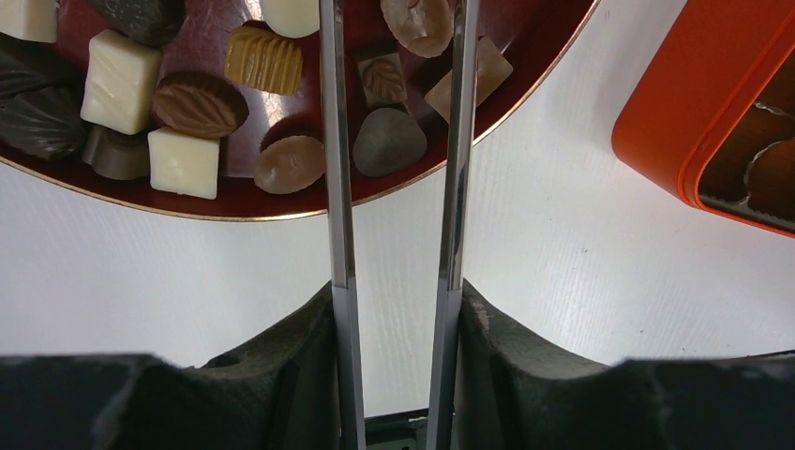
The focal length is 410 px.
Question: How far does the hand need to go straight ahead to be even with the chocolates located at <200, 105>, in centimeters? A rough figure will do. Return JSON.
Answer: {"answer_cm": 6}

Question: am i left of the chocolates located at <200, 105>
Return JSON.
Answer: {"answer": false}

